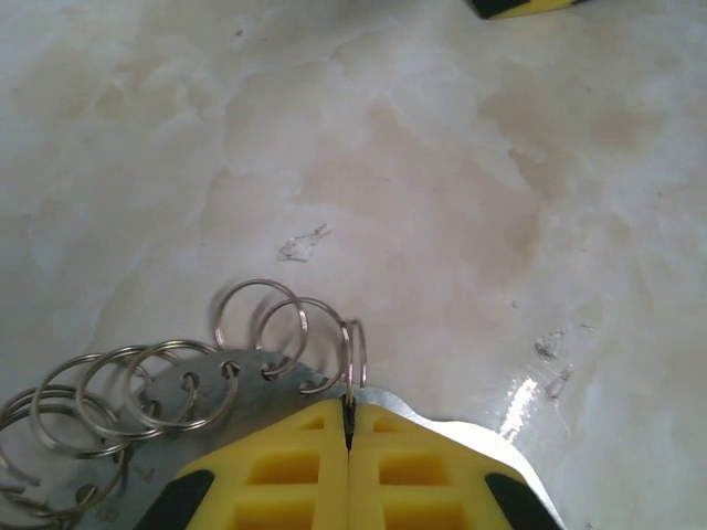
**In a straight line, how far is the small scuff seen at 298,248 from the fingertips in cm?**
4.7 cm.

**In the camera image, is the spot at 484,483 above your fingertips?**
No.

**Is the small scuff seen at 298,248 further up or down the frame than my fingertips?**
Up.

